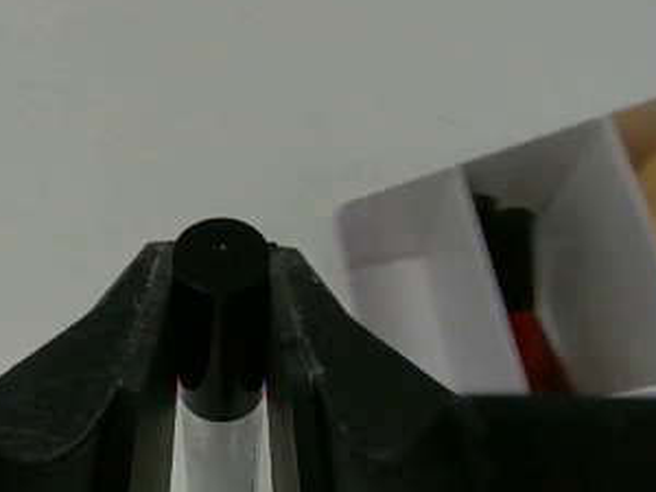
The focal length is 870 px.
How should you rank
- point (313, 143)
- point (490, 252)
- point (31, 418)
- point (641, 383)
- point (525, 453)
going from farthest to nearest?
point (313, 143) > point (490, 252) > point (641, 383) > point (31, 418) > point (525, 453)

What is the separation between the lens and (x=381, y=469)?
44 millimetres

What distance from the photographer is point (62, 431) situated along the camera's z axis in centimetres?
7.1

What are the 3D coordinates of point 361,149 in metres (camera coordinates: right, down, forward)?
(0.016, -0.049, 0.435)

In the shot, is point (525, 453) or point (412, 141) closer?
point (525, 453)

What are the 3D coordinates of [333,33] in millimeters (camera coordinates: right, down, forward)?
(3, -114, 459)

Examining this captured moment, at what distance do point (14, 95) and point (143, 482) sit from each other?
394 mm

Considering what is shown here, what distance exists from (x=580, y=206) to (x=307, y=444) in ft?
1.040

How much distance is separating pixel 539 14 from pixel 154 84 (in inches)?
8.28

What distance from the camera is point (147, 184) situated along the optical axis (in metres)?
0.422

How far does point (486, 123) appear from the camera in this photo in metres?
0.443

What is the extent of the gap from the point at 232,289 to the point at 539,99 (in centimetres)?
36.3

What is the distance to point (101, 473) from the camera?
6.2cm

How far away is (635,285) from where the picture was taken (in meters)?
0.348

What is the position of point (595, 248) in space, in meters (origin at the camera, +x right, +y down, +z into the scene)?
(0.108, 0.000, 0.370)

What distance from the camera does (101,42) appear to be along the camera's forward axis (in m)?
0.451

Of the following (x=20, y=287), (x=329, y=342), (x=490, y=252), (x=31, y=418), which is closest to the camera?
(x=31, y=418)

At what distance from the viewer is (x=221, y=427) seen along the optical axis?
13.8 centimetres

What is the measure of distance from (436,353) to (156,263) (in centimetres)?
28.1

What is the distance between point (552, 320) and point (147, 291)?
31.3 cm

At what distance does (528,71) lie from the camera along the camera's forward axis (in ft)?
1.496

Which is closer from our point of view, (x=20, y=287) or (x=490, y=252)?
(x=490, y=252)
